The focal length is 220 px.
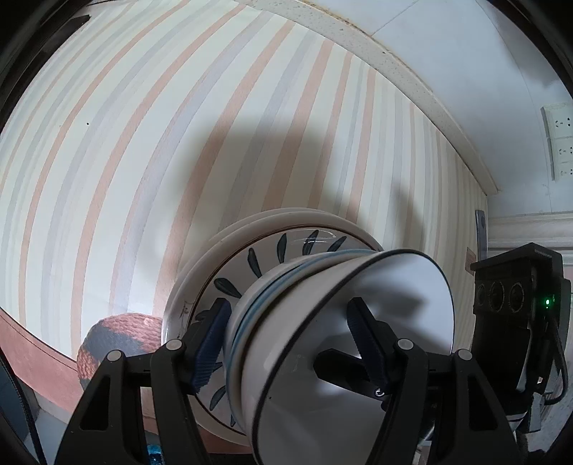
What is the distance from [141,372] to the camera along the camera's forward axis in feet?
0.19

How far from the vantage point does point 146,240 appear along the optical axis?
0.490 feet

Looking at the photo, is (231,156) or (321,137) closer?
(231,156)

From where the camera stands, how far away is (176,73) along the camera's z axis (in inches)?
5.98

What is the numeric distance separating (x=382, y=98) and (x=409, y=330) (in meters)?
0.31

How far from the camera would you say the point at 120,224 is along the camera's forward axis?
0.14 m

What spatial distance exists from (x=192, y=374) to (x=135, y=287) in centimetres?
12.3

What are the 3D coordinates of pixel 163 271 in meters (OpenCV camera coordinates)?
(-0.099, 0.023, 0.155)

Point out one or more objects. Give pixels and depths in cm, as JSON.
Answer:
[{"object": "striped tablecloth", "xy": [143, 161], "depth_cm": 14.7}]

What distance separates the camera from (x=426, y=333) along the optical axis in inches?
4.55

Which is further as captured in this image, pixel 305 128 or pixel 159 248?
pixel 305 128

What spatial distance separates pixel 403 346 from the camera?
6.6 centimetres

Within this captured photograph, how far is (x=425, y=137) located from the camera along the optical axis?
0.932 feet

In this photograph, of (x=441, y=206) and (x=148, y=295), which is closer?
(x=148, y=295)

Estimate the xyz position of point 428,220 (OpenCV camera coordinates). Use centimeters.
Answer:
(20.9, -3.2, 27.3)

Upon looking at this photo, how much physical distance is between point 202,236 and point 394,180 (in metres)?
0.23

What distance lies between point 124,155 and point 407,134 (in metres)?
0.35

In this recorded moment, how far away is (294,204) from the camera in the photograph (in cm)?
19.6
